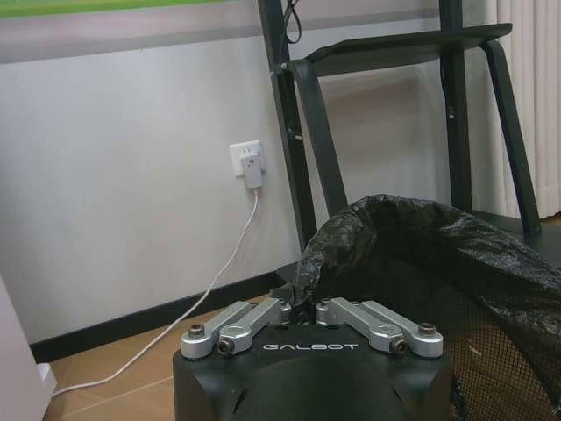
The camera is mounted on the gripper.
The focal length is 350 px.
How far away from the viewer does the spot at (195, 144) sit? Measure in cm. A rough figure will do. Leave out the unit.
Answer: 87
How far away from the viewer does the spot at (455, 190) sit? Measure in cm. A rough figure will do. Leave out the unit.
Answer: 104
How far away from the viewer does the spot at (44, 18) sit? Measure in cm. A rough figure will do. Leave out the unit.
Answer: 73
